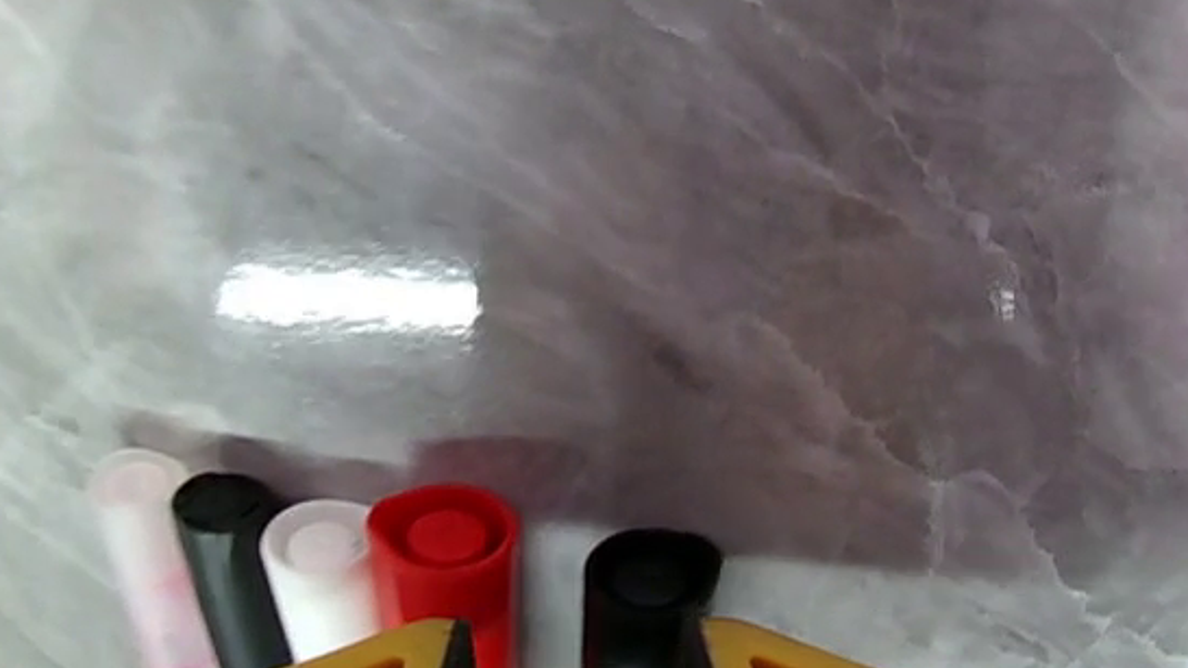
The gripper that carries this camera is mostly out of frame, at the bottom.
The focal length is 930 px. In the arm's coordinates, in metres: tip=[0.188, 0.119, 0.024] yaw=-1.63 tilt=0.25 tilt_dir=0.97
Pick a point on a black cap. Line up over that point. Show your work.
Black cap: at (642, 621)
Spot straight below the gripper: (603, 623)
Error right in the picture ~ 0.004 m
Error up in the picture ~ 0.001 m
Picture right, in the arm's axes = (cos(yaw), sin(yaw)) = (cos(-1.63), sin(-1.63)) = (-0.059, -0.998)
Picture up, in the arm's axes = (-sin(yaw), cos(yaw)) = (0.998, -0.059)
Move = error right * picture right + error up * picture up = 0.004 * (-0.059, -0.998) + 0.001 * (0.998, -0.059) = (0.001, -0.004) m
Target = tip + move = (0.188, 0.119) + (0.001, -0.004) = (0.189, 0.115) m
Distance to move = sqrt(0.001**2 + (-0.004)**2) = 0.004 m
Lined up already (within 0.02 m)? 0.004 < 0.02, so yes
